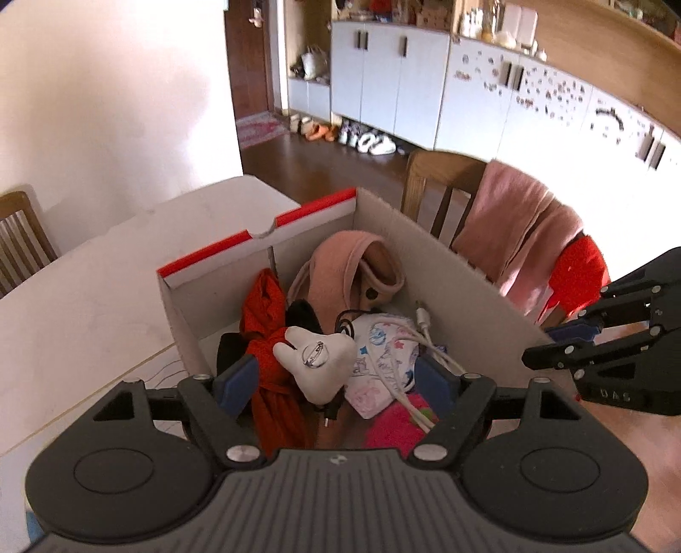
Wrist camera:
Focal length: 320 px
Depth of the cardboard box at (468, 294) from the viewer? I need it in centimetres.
about 24.6 centimetres
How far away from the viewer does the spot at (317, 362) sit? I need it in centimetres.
about 21.5 centimetres
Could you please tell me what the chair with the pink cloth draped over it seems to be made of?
The chair seems to be made of wood.
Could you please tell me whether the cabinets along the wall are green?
No, they are white.
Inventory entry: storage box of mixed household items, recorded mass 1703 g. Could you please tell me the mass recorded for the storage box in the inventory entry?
1703 g
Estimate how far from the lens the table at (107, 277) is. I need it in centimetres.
about 37.2 centimetres
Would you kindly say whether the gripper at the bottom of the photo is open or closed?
The gripper is open, with its two fingers apart.
